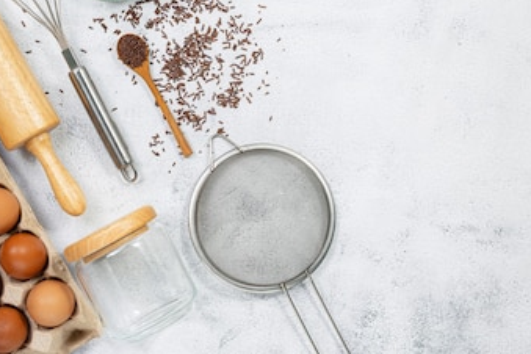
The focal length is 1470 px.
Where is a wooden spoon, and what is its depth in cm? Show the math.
Location: (143, 68)
Edges: (124, 35), (188, 154)
Size in the image = √((188 − 124)² + (154 − 35)²) = 135 px
Physical size ≈ 12.6 cm
Distance = focal length × physical size ÷ size in the image = 1470 × 12.6 ÷ 135 = 137.2 cm
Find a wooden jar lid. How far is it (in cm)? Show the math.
Location: (110, 235)
Edges: (66, 259), (154, 212)
Size in the image = √((154 − 66)² + (259 − 212)²) = 100 px
Physical size ≈ 9.0 cm
Distance = focal length × physical size ÷ size in the image = 1470 × 9.0 ÷ 100 = 132.3 cm
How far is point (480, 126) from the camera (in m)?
1.425
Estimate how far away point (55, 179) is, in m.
1.334
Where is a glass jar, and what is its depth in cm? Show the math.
Location: (132, 276)
Edges: (102, 227), (165, 326)
Size in the image = √((165 − 102)² + (326 − 227)²) = 117 px
Physical size ≈ 11.0 cm
Distance = focal length × physical size ÷ size in the image = 1470 × 11.0 ÷ 117 = 138.2 cm
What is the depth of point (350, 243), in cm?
141.0
